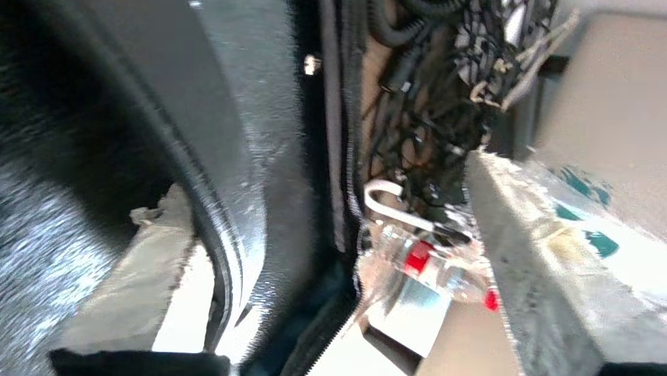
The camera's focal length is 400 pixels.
Question: distance the point at 626,67 and the point at 460,263
I need it in centimetres.
Answer: 42.5 cm.

Question: distance the point at 610,75 and the point at 446,262
I need it in centimetres.
Answer: 41.1 cm.

Question: distance the point at 571,52 and the point at 426,221
I need it in centimetres.
Answer: 44.2 cm.

Question: Range to the point at 626,67? I need it in centimetres.
Answer: 65.3 cm.

Question: From the camera, how far is the point at 446,262? I need it in centimetres.
Answer: 58.7 cm.

Question: Find which of the point at 426,221 and the point at 610,75 lies farther from the camera.
Answer: The point at 610,75.

